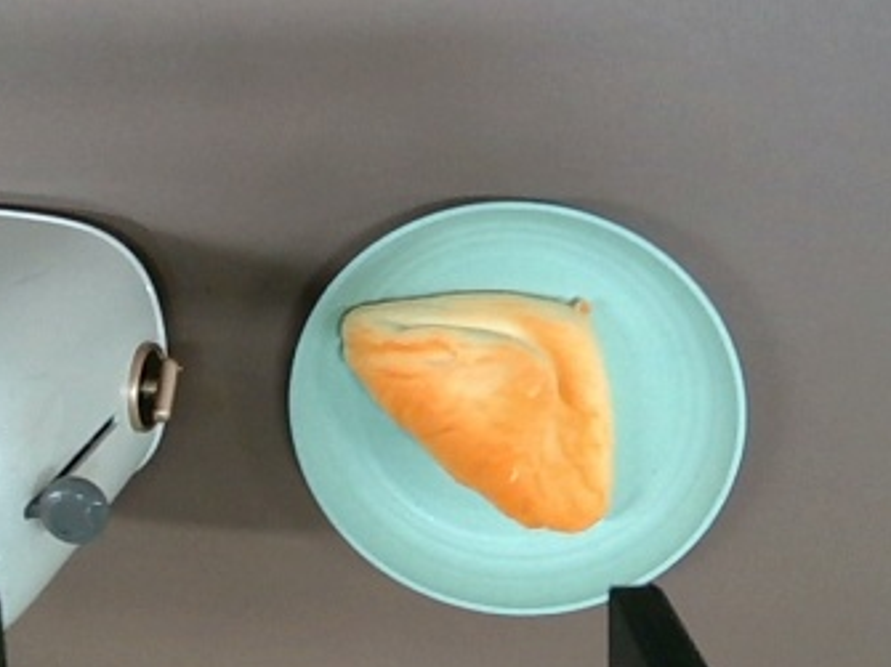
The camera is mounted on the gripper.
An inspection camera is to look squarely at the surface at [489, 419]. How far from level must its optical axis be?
88°.
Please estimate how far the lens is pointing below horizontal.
68°.
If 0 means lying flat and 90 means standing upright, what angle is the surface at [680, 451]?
15°.
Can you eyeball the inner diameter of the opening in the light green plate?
7.4 inches.
